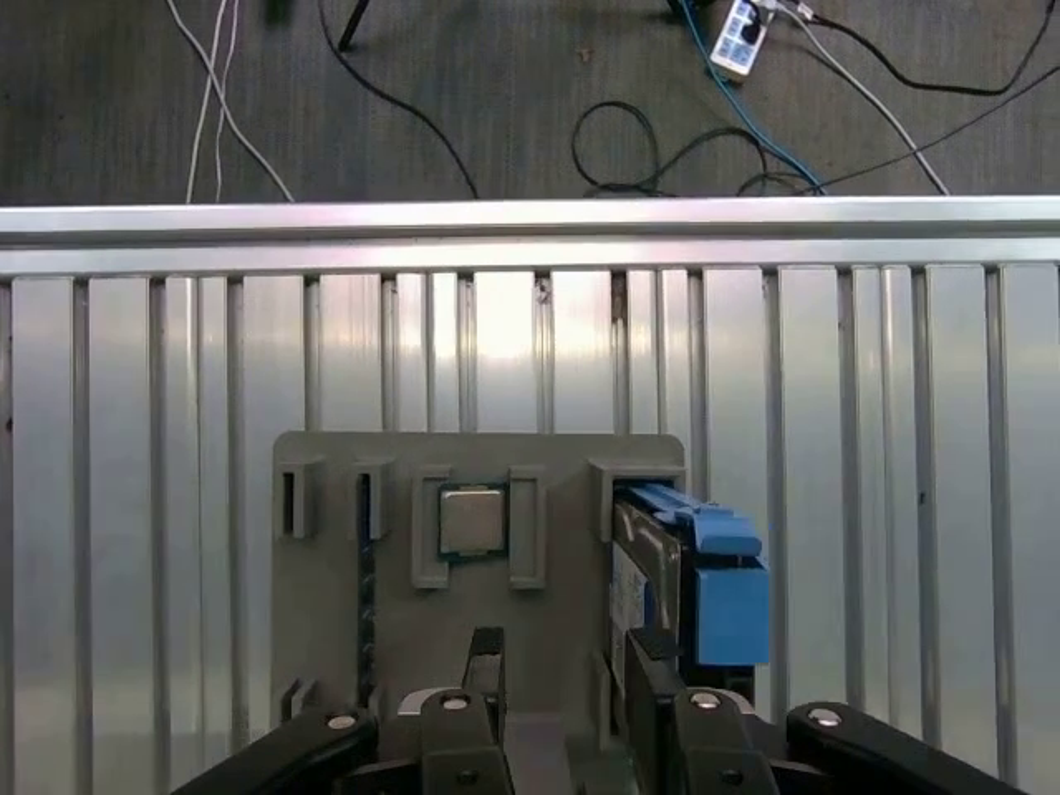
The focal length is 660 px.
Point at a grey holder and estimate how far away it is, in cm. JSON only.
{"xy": [322, 638], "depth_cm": 32.8}
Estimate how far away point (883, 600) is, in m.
0.342
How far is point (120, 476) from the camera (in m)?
0.337
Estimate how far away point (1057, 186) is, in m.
1.219
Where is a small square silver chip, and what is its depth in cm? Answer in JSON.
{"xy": [472, 519], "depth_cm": 32.1}
